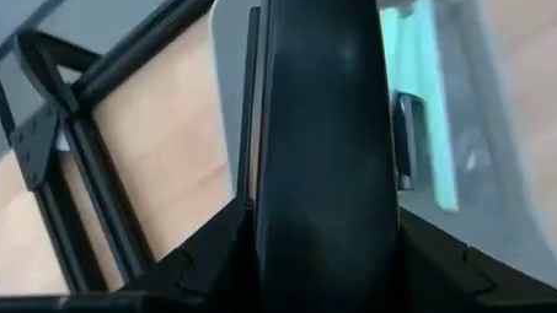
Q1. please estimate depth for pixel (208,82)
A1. 31.0 centimetres

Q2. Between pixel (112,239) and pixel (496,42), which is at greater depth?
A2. pixel (112,239)

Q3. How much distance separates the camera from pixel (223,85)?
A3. 21.2 centimetres

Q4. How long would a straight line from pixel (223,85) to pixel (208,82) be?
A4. 10.3 centimetres

